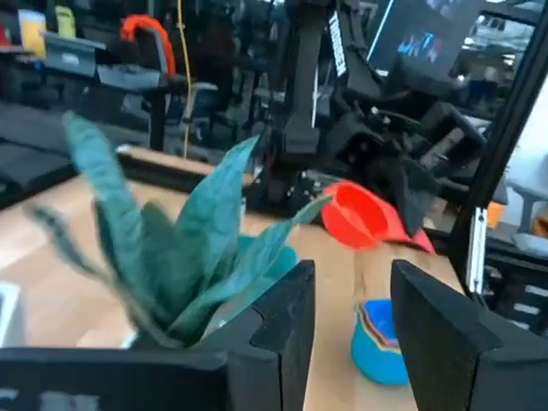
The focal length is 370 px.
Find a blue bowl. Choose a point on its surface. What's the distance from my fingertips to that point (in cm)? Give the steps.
Where the fingertips would meet: pixel (351, 274), depth ≈ 11.0 cm
Blue bowl: pixel (376, 348), depth ≈ 38.6 cm
Forward = object depth - fingertip depth = 38.6 - 11.0 = 27.6 cm
Right of the fingertips ≈ 5.2 cm
Down from the fingertips ≈ 12.7 cm
Straight-line distance = √(forward² + right² + down²) = √(27.6² + 5.2² + 12.7²) = 30.8 cm
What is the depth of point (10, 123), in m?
2.747
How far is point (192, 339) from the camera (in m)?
0.257
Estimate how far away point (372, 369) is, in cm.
39.4
